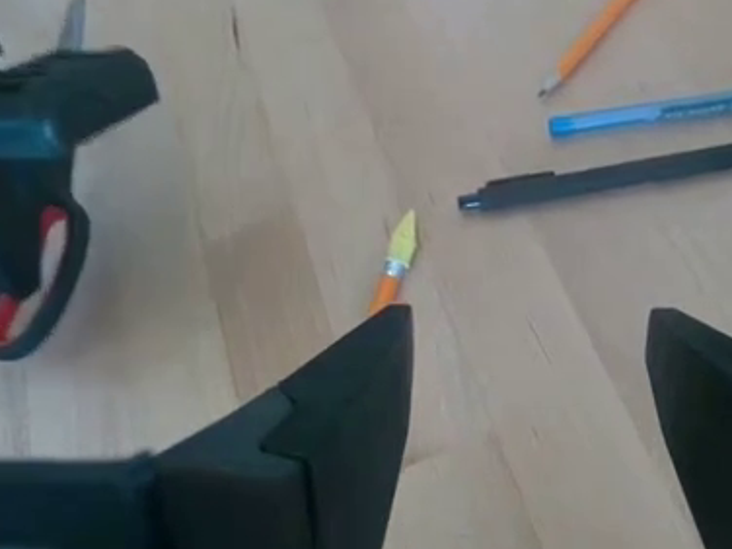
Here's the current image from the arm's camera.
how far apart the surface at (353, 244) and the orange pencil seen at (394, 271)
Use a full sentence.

The straight-line distance between the surface at (353, 244) and the orange pencil seen at (394, 271) is 2.8 cm.

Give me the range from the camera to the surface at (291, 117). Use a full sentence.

In camera coordinates, the surface at (291, 117) has a depth of 32.2 cm.

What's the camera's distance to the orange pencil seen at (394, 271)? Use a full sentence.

The orange pencil seen at (394, 271) lies at roughly 26.4 cm from the camera.

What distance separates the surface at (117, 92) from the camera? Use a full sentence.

The distance from the camera to the surface at (117, 92) comes out to 22.6 cm.

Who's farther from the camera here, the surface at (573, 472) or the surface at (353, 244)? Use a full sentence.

Measured from the camera, the farther of the surface at (573, 472) and the surface at (353, 244) is the surface at (353, 244).

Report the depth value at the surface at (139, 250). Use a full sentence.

Relative to the camera, the surface at (139, 250) sits at a depth of 32.1 cm.

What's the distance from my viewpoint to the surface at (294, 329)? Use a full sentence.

The range from the camera to the surface at (294, 329) is 27.6 cm.

